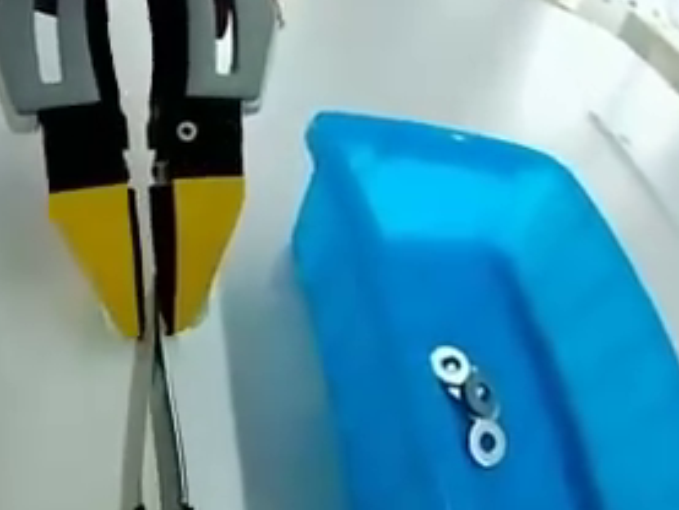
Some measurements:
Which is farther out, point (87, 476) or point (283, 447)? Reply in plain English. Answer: Farther: point (283, 447)
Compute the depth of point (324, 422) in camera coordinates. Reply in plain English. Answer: About 0.152 m.
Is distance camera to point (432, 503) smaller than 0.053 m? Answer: no
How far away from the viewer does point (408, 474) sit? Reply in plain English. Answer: Around 0.112 m.
